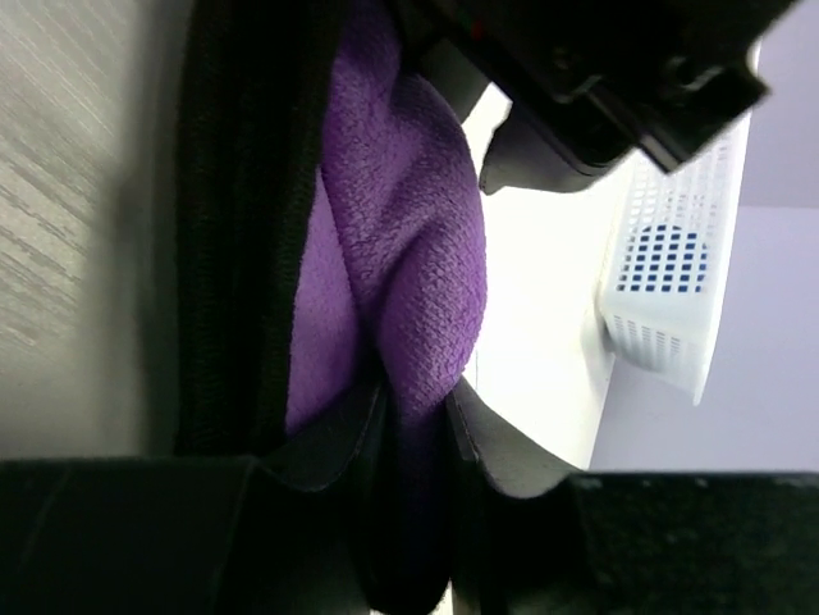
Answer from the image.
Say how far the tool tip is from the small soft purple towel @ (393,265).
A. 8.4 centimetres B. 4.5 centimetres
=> B
